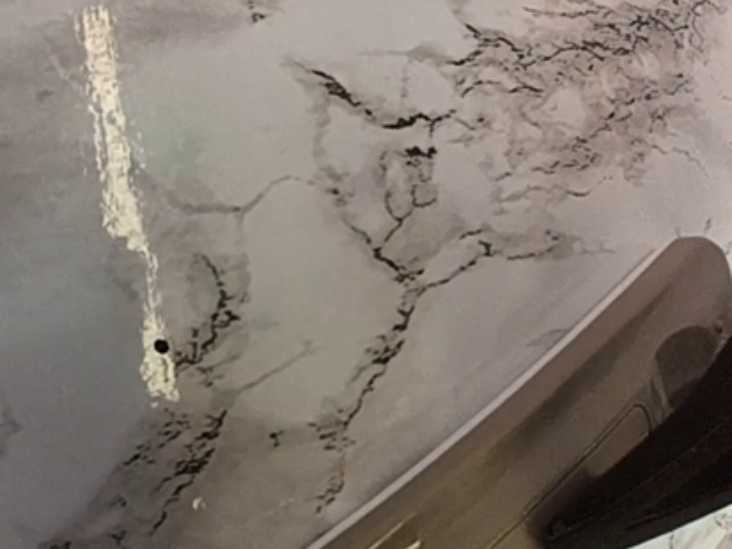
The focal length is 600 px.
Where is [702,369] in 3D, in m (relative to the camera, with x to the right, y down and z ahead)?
(0.077, 0.020, 0.122)

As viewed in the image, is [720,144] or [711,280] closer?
[711,280]

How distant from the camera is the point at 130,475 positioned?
9.1cm

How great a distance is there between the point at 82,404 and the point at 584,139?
124mm

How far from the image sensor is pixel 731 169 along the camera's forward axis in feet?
0.557

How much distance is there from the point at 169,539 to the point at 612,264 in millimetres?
117

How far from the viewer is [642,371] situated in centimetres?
11.5

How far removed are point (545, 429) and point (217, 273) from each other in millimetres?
66

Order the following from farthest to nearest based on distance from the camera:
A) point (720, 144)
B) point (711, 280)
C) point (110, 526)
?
1. point (720, 144)
2. point (711, 280)
3. point (110, 526)

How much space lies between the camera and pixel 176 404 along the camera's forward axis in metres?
0.095

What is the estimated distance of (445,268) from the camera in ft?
0.389

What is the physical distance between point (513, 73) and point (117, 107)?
85 mm

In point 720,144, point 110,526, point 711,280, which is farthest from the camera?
point 720,144

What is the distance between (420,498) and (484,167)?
2.68 inches

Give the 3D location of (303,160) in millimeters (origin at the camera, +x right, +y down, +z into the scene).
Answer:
(-11, -21, 106)

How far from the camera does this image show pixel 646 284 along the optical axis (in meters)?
0.127

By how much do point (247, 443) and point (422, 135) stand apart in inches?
2.67

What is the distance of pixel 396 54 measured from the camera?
11.6cm

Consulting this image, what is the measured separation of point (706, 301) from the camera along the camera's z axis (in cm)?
12.7

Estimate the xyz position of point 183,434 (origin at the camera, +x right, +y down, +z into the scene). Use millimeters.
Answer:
(-31, 27, 95)

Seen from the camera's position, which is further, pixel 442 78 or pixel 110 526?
pixel 442 78

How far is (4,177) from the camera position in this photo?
8.4 centimetres

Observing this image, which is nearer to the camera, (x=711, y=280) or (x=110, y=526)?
(x=110, y=526)
